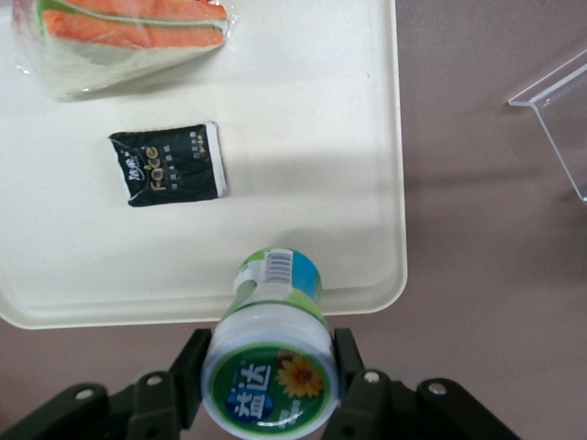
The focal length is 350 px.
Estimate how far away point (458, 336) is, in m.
0.30
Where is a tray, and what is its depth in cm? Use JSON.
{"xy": [312, 110], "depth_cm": 25.5}
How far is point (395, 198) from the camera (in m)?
0.27
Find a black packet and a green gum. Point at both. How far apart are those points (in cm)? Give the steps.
Black packet: pixel (172, 167), depth ≈ 24.9 cm
Green gum: pixel (271, 357), depth ≈ 13.1 cm
Gap in the image plane ≈ 11.8 cm
Depth gap = 24.9 - 13.1 = 11.8 cm
Straight-line distance = √(gap in the image plane² + depth gap²) = √(11.8² + 11.8²) = 16.7 cm
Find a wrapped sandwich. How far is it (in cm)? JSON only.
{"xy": [115, 32], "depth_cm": 17.1}
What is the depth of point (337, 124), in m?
0.26
